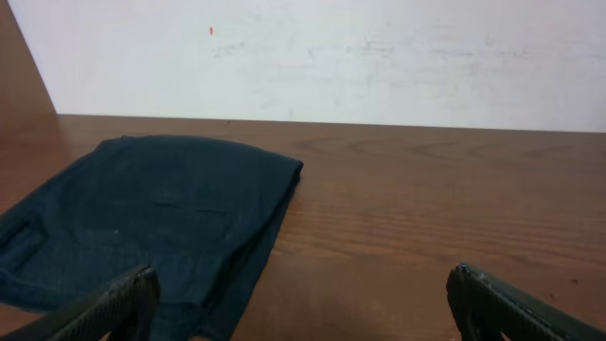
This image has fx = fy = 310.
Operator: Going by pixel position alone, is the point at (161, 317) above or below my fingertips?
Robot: below
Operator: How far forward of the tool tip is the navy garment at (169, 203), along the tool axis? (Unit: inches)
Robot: roughly 7.8 inches
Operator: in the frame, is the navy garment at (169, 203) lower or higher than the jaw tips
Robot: higher
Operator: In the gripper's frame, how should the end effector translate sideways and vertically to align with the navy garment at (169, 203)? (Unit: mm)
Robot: left 141 millimeters, then down 97 millimeters
